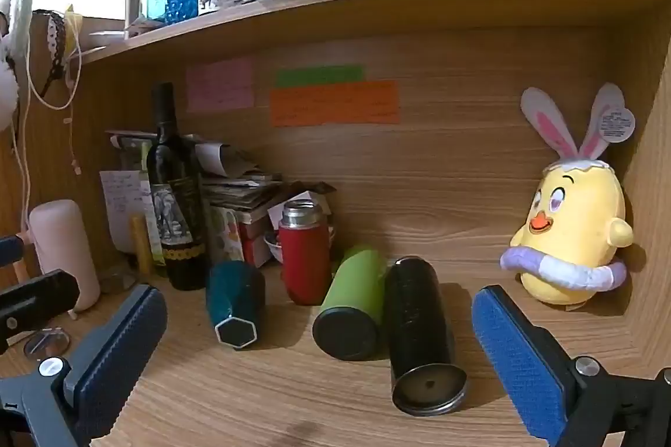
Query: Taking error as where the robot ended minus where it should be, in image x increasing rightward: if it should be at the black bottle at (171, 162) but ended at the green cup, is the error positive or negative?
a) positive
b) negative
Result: a)
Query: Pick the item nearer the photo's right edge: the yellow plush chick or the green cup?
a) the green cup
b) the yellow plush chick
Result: b)
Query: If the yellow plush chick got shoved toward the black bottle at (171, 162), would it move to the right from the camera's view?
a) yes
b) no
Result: b)
